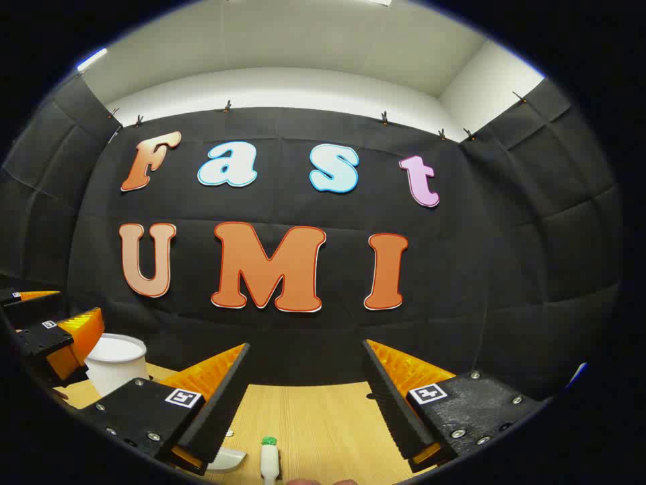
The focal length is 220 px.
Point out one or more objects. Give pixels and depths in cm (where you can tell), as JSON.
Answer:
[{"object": "desktop", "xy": [314, 417], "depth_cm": 39.4}, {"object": "small broom", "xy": [270, 458]}, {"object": "garbage bin", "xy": [118, 364]}]

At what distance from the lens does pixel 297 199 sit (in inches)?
24.82

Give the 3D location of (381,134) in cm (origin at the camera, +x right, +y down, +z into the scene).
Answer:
(23.9, -47.6, 74.9)

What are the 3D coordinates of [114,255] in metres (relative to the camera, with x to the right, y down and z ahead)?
(-0.732, 0.028, 0.520)

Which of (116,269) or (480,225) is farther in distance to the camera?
(480,225)

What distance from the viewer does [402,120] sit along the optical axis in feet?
2.82

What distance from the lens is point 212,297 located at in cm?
55.3

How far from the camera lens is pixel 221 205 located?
603 millimetres

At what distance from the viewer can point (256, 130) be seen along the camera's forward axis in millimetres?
678

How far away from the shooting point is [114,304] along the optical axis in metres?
0.48

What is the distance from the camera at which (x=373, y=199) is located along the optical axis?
67.4 cm

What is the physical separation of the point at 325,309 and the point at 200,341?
0.40 meters

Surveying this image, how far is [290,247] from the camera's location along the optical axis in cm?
60.0

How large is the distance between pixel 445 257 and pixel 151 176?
3.593ft

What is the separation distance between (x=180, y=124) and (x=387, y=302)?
3.537 ft

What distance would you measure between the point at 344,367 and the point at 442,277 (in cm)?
46.2
